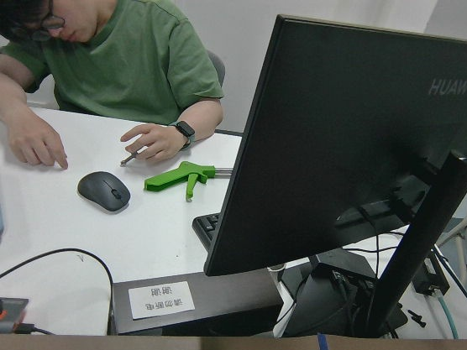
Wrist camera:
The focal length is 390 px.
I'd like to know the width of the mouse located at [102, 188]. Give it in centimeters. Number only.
6.4

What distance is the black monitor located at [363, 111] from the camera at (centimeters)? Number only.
40.0

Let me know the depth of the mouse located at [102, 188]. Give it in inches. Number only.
28.5

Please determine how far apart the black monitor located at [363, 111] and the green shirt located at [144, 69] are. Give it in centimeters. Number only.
80.4

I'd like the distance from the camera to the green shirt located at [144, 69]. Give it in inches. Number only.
40.6

